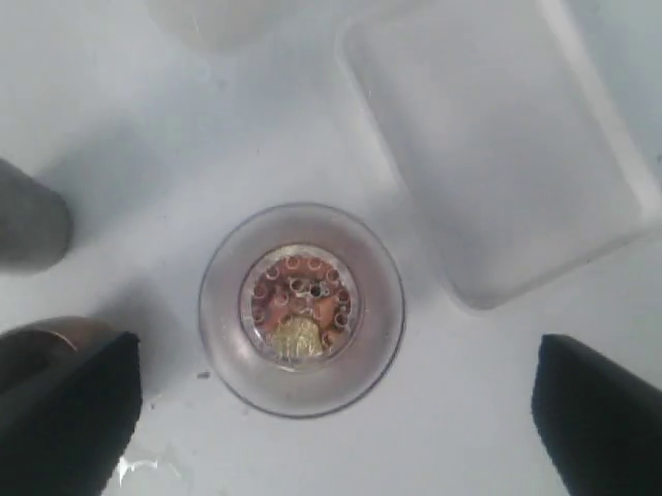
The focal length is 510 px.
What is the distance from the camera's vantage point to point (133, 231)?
365mm

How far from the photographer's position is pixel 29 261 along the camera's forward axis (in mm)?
320

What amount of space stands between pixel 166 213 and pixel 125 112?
0.083m

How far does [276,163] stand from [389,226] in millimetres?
94

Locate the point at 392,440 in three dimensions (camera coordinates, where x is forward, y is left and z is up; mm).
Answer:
(339, -42, -143)

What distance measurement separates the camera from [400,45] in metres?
0.382

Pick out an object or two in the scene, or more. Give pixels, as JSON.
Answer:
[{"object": "capped measuring cup", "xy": [300, 309]}]

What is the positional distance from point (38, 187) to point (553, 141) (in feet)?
1.159

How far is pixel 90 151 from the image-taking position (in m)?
0.374

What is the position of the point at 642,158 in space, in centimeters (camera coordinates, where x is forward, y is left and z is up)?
(37.6, -22.9, 4.9)

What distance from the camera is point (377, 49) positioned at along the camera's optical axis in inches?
15.05

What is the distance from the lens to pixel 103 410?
9.6cm

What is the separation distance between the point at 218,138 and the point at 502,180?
0.688ft

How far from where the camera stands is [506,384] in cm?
34.8

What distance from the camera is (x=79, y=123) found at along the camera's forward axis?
0.377 meters
